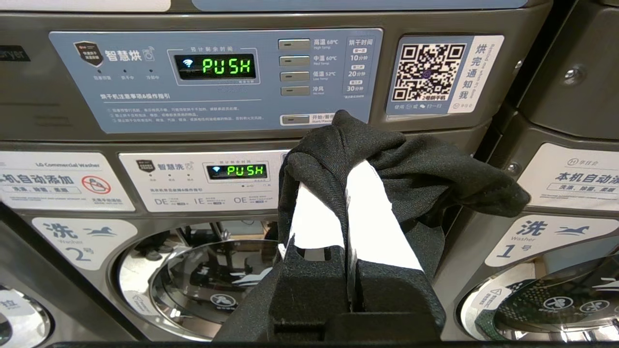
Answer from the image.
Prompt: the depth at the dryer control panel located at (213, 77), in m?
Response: 0.287 m

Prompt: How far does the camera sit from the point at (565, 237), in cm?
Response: 48.1 cm

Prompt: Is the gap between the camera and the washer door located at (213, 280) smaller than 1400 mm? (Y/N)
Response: Y

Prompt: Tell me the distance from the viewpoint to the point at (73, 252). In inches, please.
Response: 19.4 in

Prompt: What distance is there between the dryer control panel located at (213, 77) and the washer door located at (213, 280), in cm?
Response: 43.3 cm

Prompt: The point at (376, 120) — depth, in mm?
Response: 339 mm

